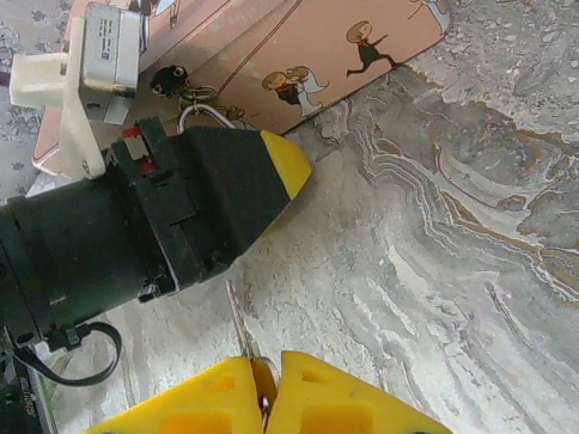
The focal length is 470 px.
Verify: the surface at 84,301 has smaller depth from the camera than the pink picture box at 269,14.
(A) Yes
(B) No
A
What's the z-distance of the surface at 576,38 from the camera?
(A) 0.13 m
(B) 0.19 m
B
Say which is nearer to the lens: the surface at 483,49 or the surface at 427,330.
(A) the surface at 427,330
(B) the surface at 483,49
A
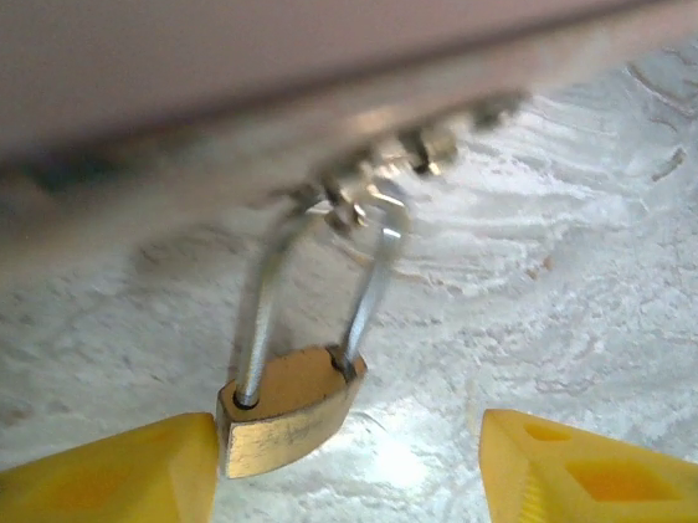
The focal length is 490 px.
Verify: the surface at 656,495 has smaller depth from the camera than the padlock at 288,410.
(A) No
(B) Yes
B
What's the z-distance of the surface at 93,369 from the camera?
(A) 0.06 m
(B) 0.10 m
B
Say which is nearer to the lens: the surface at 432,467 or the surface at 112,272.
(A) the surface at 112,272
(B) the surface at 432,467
A
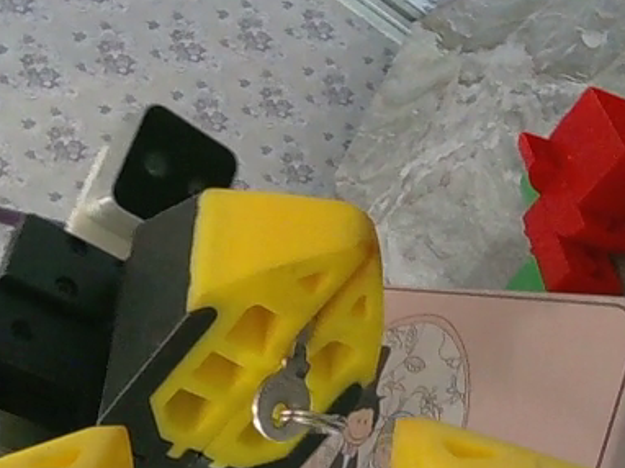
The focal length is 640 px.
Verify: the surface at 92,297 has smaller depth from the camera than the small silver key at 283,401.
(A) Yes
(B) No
B
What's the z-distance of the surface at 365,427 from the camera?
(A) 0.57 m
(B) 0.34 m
B
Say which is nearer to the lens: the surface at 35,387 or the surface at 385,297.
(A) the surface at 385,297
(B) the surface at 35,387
B
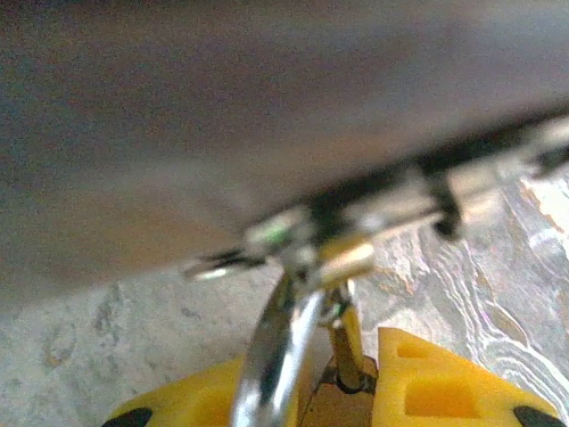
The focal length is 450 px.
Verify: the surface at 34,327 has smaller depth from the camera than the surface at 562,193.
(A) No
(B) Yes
B
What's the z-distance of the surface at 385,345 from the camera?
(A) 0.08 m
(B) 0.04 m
A
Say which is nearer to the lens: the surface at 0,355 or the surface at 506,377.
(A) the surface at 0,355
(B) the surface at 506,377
A
